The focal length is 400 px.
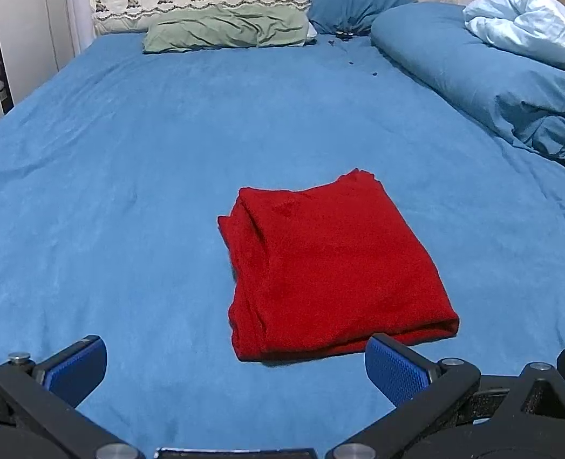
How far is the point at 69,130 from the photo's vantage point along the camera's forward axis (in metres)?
0.749

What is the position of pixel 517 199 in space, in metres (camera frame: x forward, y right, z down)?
(0.582, 0.394, -0.053)

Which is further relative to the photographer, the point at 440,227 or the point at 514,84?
the point at 514,84

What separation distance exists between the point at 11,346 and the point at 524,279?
0.593 metres

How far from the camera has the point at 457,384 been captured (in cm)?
8.5

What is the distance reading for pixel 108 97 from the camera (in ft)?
3.023

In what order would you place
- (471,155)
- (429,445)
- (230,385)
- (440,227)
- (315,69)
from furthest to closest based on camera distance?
(315,69), (471,155), (440,227), (230,385), (429,445)

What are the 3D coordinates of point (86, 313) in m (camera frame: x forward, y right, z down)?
(0.376, -0.205, 0.087)

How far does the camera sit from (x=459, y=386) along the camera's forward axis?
0.084 metres

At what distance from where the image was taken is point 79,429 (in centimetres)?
6.2

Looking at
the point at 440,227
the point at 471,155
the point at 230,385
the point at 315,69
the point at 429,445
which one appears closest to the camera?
the point at 429,445

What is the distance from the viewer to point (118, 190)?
1.860 ft

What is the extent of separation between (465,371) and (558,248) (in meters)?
0.523

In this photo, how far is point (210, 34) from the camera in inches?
52.48

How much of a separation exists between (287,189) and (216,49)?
1005mm

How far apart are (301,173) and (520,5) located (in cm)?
77.7

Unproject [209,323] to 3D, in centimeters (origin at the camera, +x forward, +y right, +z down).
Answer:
(37.7, -7.0, 9.2)

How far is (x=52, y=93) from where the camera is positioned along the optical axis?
933mm

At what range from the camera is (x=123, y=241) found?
47.3 centimetres

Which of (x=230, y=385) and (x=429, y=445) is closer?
(x=429, y=445)

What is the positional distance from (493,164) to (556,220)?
18.4 cm

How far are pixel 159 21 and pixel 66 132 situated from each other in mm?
873

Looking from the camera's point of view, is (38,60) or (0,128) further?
(38,60)
